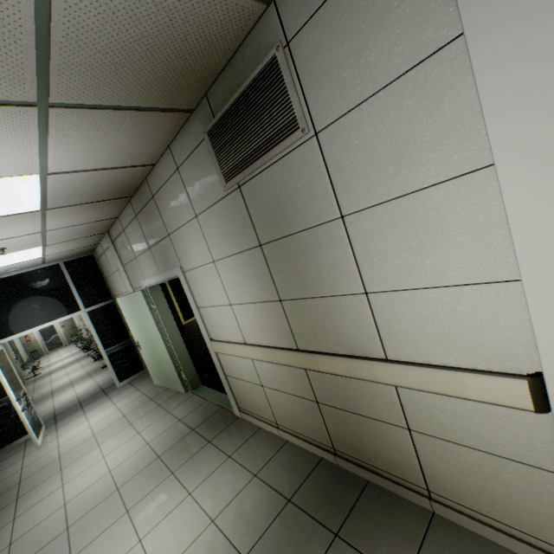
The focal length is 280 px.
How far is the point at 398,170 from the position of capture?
1.33 metres

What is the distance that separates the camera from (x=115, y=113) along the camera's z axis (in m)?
1.91

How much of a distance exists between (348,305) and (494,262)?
83cm

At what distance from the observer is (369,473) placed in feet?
7.40

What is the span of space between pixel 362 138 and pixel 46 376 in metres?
14.5

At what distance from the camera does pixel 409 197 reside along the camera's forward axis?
4.39 feet

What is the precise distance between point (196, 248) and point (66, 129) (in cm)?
146

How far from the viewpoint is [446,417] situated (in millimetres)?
1613

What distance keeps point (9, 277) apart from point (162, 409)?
4367 mm

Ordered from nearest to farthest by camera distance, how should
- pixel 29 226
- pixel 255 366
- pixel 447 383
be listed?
pixel 447 383 < pixel 255 366 < pixel 29 226

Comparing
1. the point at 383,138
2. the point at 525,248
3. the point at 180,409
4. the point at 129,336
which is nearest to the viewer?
the point at 525,248

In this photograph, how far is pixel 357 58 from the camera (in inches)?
50.7

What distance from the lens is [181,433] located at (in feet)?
12.8

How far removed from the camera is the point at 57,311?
244 inches

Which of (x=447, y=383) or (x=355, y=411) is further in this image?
(x=355, y=411)

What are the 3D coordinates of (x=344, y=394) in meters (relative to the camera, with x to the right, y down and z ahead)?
(0.53, 0.92, 2.16)

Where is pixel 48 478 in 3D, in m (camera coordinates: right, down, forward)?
(-3.29, 2.89, 3.98)

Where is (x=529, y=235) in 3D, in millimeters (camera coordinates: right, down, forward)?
(966, -157, 1061)

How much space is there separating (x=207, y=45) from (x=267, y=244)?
1.27 meters

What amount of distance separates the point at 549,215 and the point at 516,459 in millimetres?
1245

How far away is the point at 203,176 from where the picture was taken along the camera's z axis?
97.4 inches

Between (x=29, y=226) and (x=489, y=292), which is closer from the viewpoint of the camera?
(x=489, y=292)
